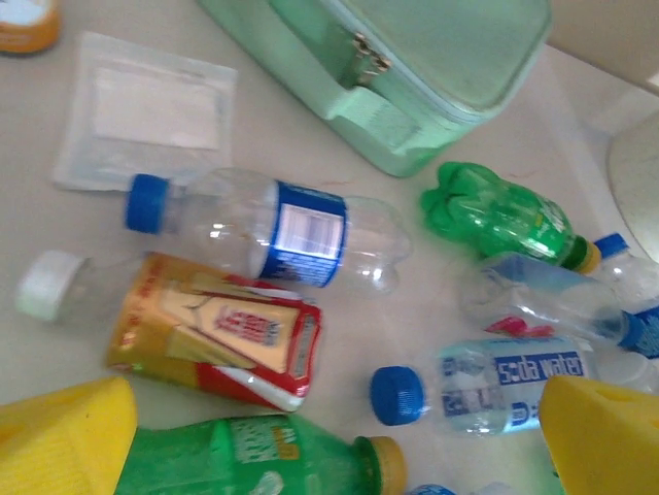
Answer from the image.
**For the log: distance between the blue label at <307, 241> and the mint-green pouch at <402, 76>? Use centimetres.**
~12.3 cm.

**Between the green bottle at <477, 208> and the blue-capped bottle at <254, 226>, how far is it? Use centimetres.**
~16.7 cm.

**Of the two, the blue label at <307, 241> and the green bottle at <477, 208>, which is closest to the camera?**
The blue label.

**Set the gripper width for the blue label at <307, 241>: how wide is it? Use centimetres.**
~3.9 cm.

